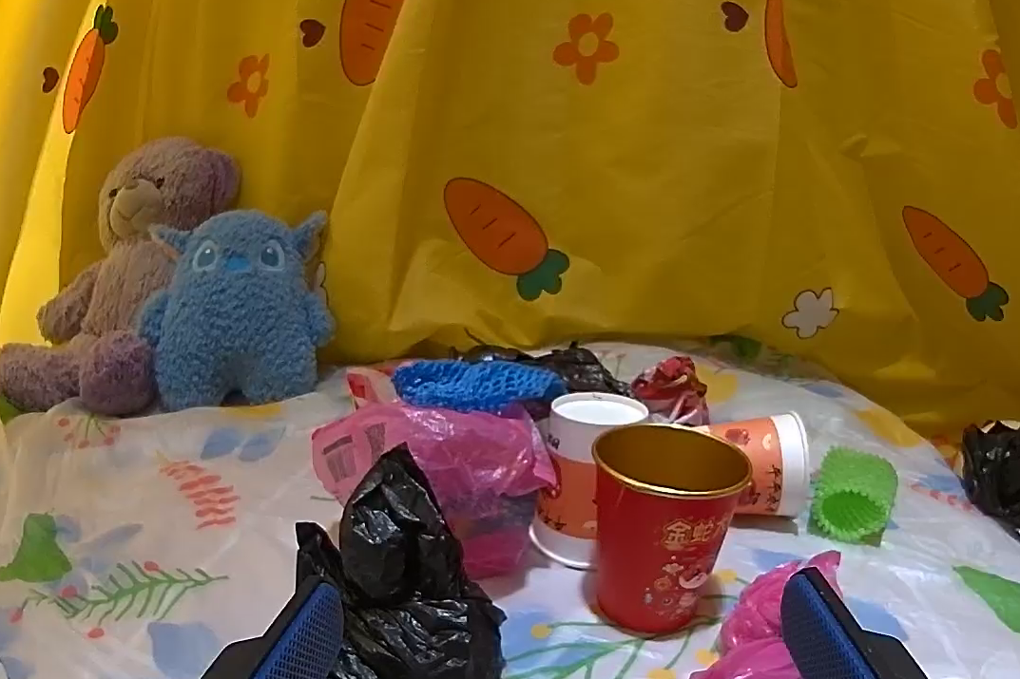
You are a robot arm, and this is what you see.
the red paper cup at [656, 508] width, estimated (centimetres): 5.7
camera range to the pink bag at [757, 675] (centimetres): 17.8
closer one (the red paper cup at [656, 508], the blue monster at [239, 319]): red paper cup
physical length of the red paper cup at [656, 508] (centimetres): 10.0
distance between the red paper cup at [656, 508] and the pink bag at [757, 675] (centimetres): 7.9
